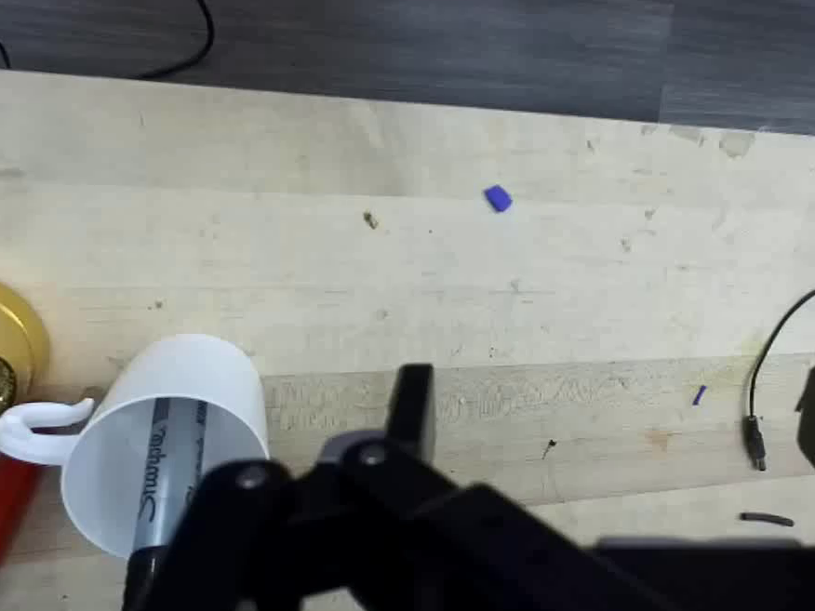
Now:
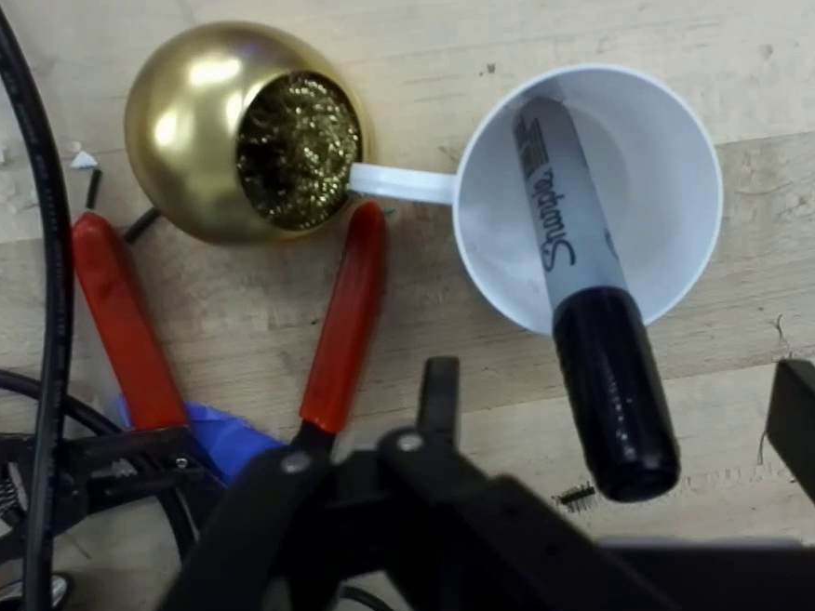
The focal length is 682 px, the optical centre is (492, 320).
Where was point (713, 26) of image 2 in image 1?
[343, 293]
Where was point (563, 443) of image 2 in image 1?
hidden
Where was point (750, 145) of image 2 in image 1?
[365, 375]
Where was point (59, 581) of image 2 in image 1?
out of view
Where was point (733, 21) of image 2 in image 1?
[358, 292]
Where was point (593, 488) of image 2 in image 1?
hidden
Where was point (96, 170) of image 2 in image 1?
out of view
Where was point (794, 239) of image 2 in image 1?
hidden
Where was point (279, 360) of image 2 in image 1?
out of view
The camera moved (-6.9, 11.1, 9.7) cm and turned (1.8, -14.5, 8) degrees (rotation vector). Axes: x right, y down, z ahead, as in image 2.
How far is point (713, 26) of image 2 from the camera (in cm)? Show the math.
Same point in image 1: (343, 293)
Lens distortion: small
Without the rotation = (343, 293) rotated by (-1.8, 14.5, -8) degrees = (517, 323)
Shift in y = 323 − 26 = 297 px
Pixels from centre = 323 − 320 = 3 px
Depth = (focal length × move down − pixels from centre × move ahead) / shift = (682 × 11.1 − 3 × 9.7) / 297 = (7570.2 − 29.1) / 297 = 7541.1 / 297 = 25.4 cm
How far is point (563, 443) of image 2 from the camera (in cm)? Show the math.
Same point in image 1: hidden, so can't triangulate
Depth ≈ 28.7 cm
